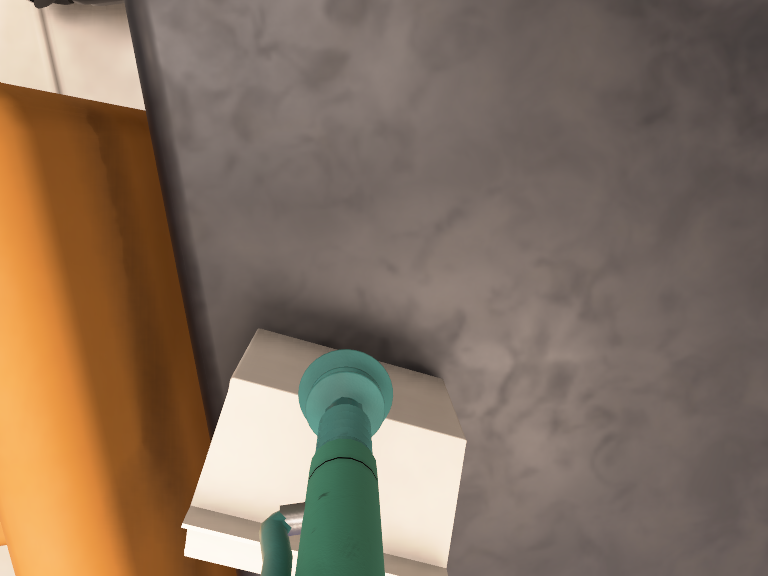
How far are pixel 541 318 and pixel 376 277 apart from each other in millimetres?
106

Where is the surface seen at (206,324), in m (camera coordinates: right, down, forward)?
(-0.108, 0.022, 0.399)

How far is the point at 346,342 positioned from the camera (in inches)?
15.91

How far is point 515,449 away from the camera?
1.390ft

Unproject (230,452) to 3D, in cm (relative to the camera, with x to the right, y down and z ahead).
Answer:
(-7.0, 7.5, 29.7)

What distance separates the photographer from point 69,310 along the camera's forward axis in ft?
1.070

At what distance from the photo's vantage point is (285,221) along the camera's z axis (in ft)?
1.271

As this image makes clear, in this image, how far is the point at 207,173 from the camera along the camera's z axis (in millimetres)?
380

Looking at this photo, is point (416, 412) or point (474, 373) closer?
point (416, 412)

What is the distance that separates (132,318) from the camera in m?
0.405

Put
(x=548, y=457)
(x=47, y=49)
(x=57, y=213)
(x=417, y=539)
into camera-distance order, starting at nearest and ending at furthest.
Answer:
(x=417, y=539) < (x=57, y=213) < (x=548, y=457) < (x=47, y=49)

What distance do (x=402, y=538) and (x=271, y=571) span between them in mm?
181

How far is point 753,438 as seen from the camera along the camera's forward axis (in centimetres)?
42.9

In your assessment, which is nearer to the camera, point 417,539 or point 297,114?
point 417,539

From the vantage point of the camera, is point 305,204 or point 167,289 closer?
point 305,204

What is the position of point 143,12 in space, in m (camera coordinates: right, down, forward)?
(-0.133, -0.152, 0.362)

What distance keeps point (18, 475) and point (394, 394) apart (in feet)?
0.621

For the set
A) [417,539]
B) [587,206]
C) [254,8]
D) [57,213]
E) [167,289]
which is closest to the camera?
[417,539]

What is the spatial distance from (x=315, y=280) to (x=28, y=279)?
0.503 ft

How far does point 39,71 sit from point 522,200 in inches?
39.00

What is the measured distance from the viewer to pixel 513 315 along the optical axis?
0.405 m

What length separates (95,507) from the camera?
0.336m

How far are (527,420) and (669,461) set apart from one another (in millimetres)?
100
